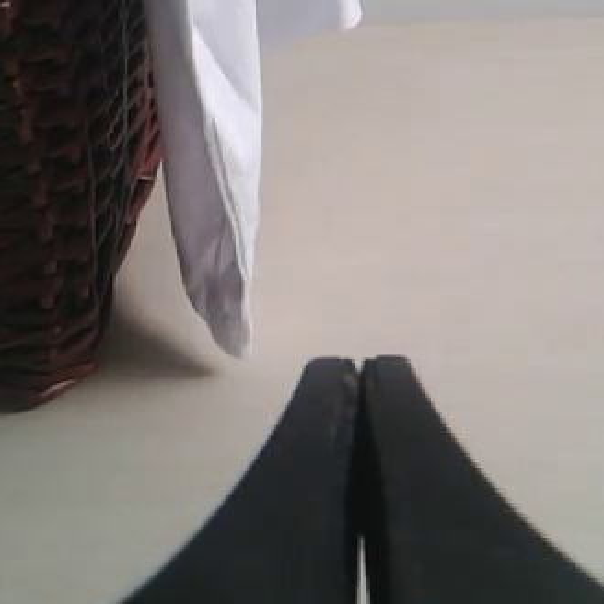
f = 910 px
the white T-shirt seen at (214, 76) offset from gripper (L/R) = Left: 45 millimetres.
fingertips to the white T-shirt seen at (214, 76) along approach axis = 201 millimetres.
